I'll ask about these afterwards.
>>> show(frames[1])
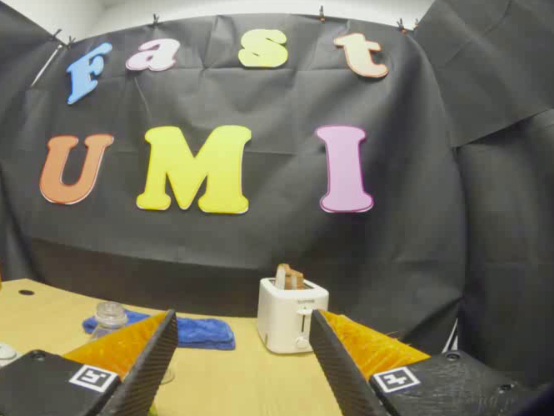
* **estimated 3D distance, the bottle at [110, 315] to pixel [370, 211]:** 71.6 centimeters
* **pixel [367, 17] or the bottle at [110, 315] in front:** The bottle at [110, 315]
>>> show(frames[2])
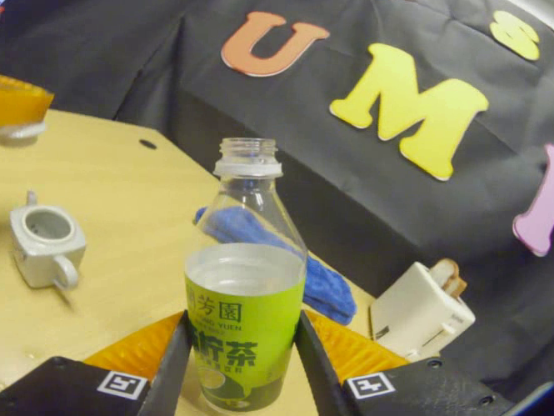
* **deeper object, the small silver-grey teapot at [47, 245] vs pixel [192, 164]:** Pixel [192, 164]
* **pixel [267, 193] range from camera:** 11.9 centimeters
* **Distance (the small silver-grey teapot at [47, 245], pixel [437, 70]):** 89.9 centimeters
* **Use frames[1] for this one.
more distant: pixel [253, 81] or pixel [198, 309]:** Pixel [253, 81]
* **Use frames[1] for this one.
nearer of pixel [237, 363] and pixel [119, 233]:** Pixel [237, 363]
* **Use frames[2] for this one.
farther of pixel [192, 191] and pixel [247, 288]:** Pixel [192, 191]
